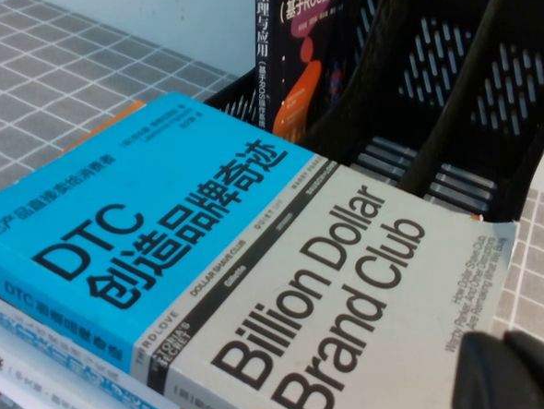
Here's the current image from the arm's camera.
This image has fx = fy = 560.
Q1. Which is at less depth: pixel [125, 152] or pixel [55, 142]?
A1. Looking at pixel [125, 152] and pixel [55, 142], what sits nearer the lens is pixel [125, 152].

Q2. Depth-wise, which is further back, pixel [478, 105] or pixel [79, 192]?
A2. Of the two, pixel [478, 105] and pixel [79, 192], the farther is pixel [478, 105].

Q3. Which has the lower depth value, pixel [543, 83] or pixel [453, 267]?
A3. From the camera's viewpoint, the closer of pixel [543, 83] and pixel [453, 267] is pixel [453, 267].

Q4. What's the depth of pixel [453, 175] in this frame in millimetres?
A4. The distance between the lens and pixel [453, 175] is 603 mm.

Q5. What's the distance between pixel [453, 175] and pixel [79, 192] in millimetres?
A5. The direct distance between pixel [453, 175] and pixel [79, 192] works out to 433 mm.

